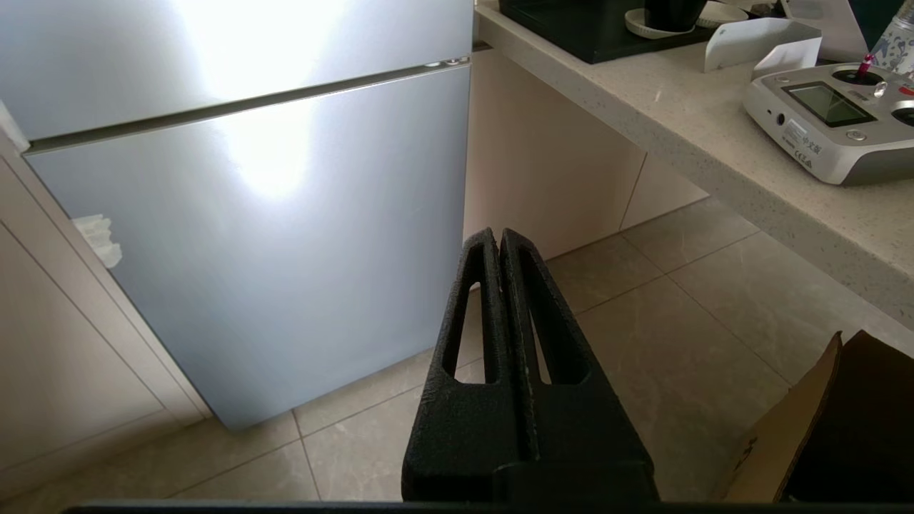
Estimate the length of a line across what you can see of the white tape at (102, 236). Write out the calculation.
Real span ≈ 7.5 cm
Opposite edges: (87, 216), (120, 259)
Span in pixels = √((120 − 87)² + (259 − 216)²) = 54 px
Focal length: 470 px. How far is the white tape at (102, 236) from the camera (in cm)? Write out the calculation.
Depth = focal length × real span / span in pixels = 470 × 7.5 / 54 = 65.3 cm
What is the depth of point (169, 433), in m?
1.09
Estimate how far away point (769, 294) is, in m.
1.41
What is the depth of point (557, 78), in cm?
64.5
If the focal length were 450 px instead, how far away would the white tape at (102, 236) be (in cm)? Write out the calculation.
Depth = focal length × real span / span in pixels = 450 × 7.5 / 54 = 62.5 cm
